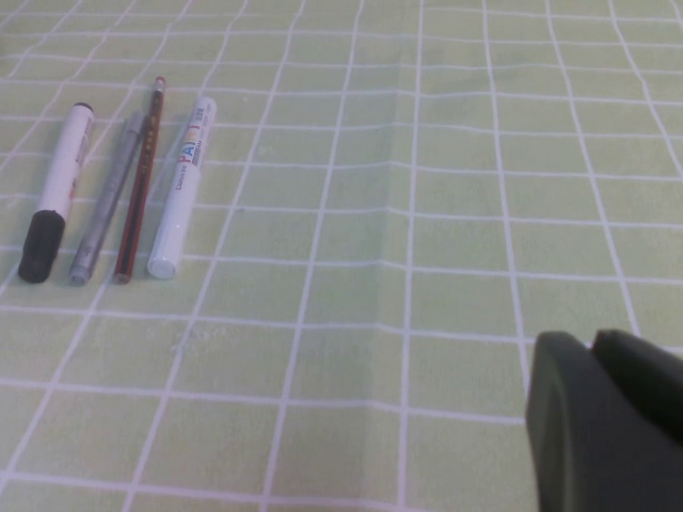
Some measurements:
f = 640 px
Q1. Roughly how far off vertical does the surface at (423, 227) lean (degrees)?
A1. 90

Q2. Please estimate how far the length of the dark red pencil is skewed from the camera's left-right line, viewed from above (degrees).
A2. 85

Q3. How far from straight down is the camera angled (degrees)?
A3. 46

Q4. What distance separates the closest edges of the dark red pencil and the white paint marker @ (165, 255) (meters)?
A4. 0.009

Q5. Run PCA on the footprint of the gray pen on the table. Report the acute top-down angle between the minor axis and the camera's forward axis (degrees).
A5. 89

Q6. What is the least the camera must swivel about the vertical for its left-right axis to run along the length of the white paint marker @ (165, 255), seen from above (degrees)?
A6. 89

